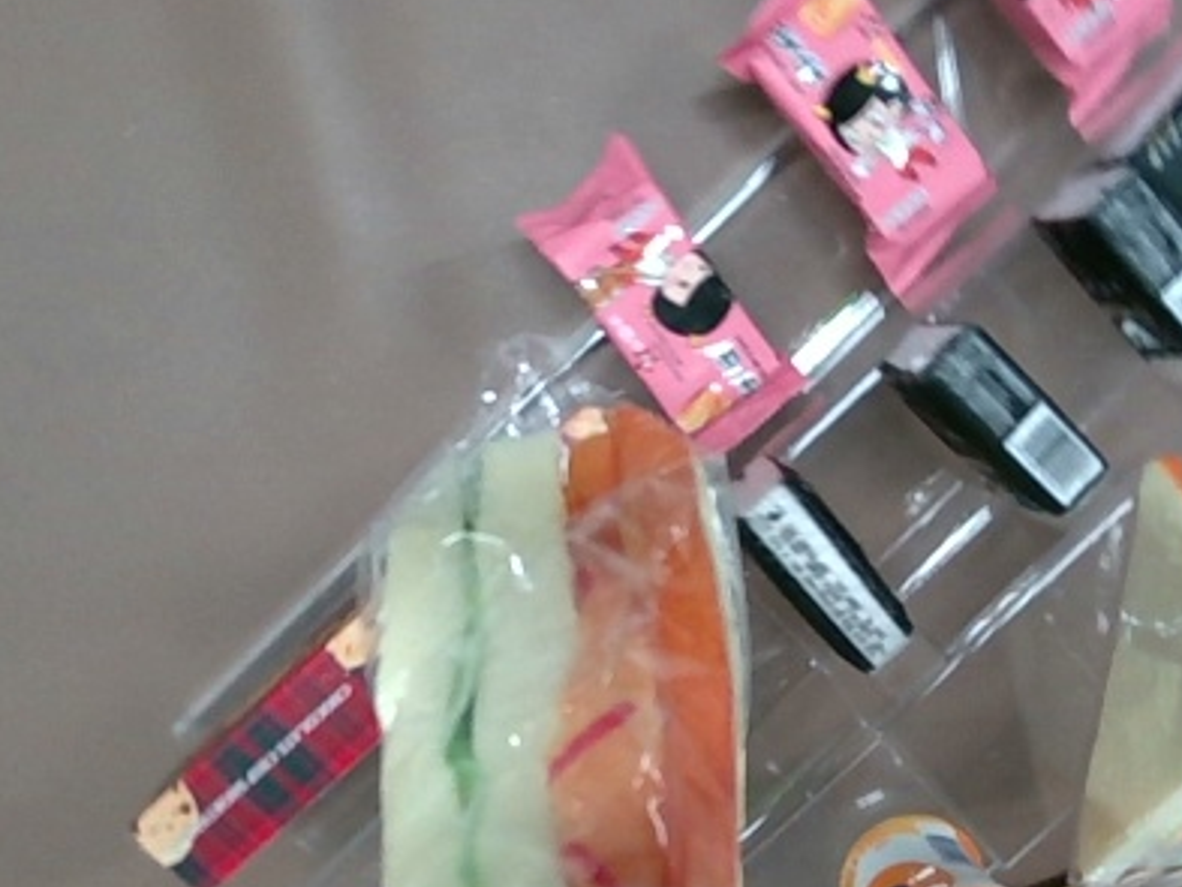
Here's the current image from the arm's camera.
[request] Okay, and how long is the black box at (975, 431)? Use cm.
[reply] Maybe 8.3 centimetres.
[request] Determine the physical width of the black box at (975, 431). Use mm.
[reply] I'd estimate 34 millimetres.
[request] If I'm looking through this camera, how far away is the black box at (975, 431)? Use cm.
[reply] 39.5 centimetres.
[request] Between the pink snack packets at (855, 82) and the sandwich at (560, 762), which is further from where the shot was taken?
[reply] The pink snack packets lies farther out.
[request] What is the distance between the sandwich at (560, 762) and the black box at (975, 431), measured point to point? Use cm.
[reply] Roughly 30.3 centimetres in a straight line.
